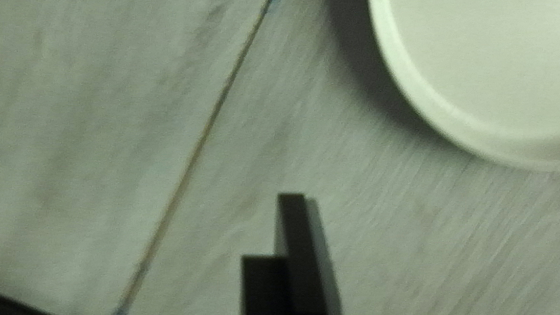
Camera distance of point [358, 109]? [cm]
46.7 centimeters
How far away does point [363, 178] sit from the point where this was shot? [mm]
478 millimeters
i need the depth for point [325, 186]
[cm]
47.7 centimeters
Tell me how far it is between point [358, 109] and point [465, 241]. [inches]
4.7 inches
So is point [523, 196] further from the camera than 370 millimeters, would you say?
Yes
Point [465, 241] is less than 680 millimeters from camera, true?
Yes
